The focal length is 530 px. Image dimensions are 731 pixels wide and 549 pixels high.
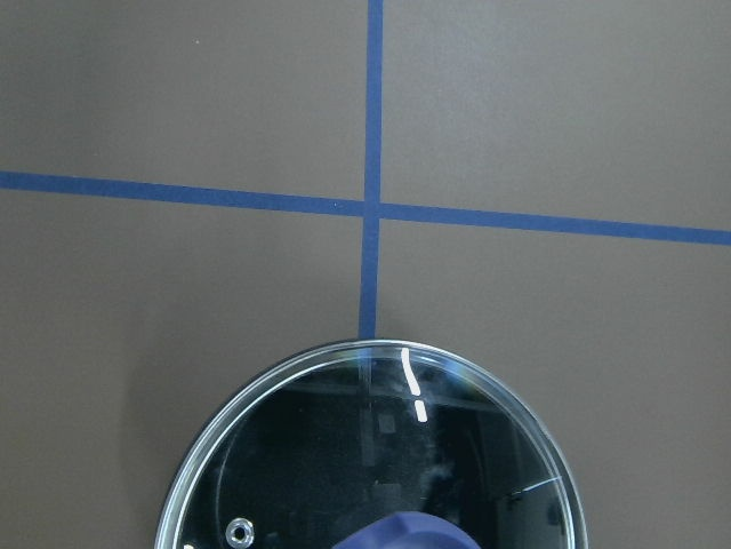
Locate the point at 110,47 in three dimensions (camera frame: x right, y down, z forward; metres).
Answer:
(-0.151, -0.136, 0.313)

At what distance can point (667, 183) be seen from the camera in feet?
1.158

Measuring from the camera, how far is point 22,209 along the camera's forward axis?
293mm

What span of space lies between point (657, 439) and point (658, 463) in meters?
0.014

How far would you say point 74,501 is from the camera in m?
0.276

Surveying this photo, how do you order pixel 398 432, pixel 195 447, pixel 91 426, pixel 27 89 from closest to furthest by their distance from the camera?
pixel 195 447
pixel 398 432
pixel 91 426
pixel 27 89

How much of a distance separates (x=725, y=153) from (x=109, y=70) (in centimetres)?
40.3

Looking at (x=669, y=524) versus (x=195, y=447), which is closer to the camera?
(x=195, y=447)

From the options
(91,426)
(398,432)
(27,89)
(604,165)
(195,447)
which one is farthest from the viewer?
(604,165)

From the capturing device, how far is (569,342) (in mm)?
328

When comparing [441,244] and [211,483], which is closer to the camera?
[211,483]

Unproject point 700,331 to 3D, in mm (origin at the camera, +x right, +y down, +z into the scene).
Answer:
(216, 35, 341)

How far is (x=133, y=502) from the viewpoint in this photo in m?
0.280

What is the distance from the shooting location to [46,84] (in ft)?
1.000

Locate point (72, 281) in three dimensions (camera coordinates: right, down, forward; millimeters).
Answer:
(-161, 3, 292)

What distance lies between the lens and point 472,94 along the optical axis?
34.2 centimetres

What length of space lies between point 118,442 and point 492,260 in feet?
0.779

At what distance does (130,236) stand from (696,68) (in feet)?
1.282

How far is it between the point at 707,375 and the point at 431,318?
7.26 inches

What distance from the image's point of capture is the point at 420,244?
32.3cm

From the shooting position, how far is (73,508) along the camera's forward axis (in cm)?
27.6

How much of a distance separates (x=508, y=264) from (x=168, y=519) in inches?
9.06
